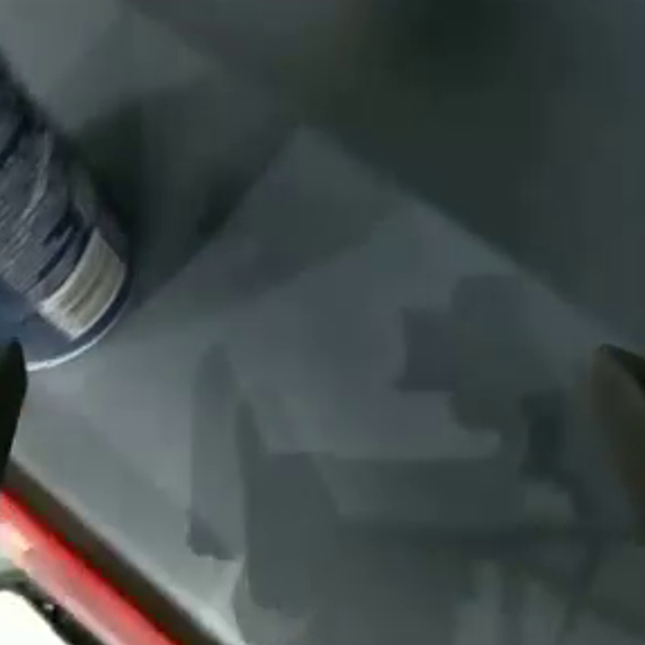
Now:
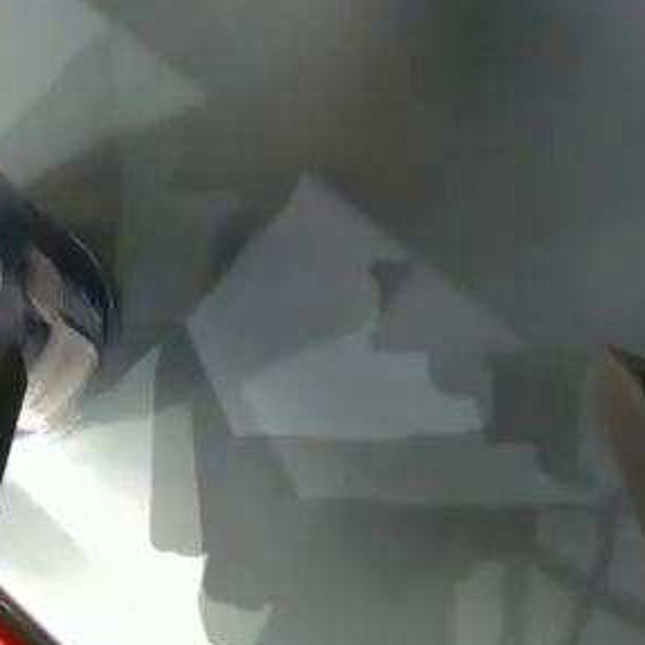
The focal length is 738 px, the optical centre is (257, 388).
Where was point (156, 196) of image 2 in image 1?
[174, 150]
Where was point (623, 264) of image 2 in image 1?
[586, 195]
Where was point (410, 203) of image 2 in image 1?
[396, 149]
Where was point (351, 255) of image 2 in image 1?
[346, 194]
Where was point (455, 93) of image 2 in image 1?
[434, 56]
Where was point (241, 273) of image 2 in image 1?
[249, 211]
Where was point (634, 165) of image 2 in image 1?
[594, 111]
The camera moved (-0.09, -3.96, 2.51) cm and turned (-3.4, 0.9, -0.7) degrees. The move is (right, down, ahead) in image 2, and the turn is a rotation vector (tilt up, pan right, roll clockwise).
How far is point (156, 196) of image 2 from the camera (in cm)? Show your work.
In image 1: (174, 150)
Lens distortion: small
Without the rotation = (174, 150) rotated by (3.4, -0.9, 0.7) degrees = (164, 99)
Disparity in y = 99 - 196 = -97 px
Pixels from centre = 99 - 388 = -289 px
Depth = (focal length * move down - pixels from centre * move ahead) / disparity = (738 * (-3.96) - (-289) * 2.51) / (-97) = (-2922.48 - (-725.39)) / (-97) = -2197.09 / (-97) = 22.7 cm
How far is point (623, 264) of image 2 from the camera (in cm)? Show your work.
In image 1: (586, 195)
Lens distortion: small
Without the rotation = (586, 195) rotated by (3.4, -0.9, 0.7) degrees = (580, 153)
Disparity in y = 153 - 264 = -111 px
Pixels from centre = 153 - 388 = -235 px
Depth = (focal length * move down - pixels from centre * move ahead) / disparity = (738 * (-3.96) - (-235) * 2.51) / (-111) = (-2922.48 - (-589.85)) / (-111) = -2332.63 / (-111) = 21.0 cm
